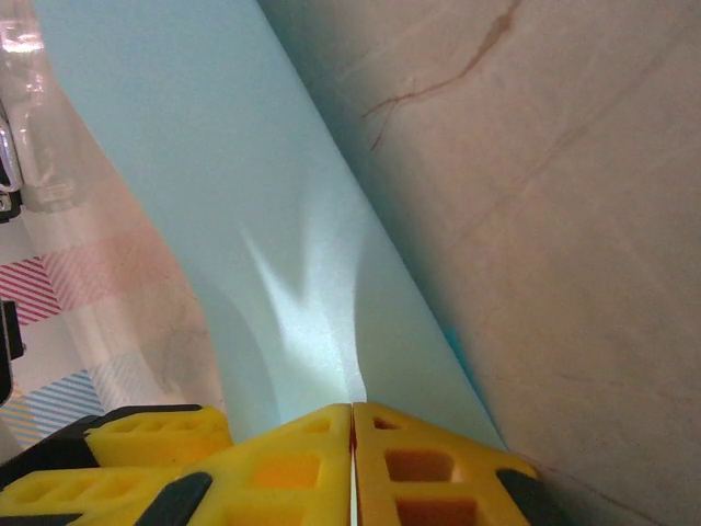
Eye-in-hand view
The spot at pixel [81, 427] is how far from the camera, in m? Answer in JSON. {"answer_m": 0.157}
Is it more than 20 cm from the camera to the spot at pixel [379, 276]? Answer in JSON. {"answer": false}
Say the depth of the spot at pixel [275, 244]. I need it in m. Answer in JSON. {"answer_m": 0.096}
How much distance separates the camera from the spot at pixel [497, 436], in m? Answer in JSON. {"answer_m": 0.067}
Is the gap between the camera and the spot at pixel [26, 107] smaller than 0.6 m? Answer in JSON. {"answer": true}
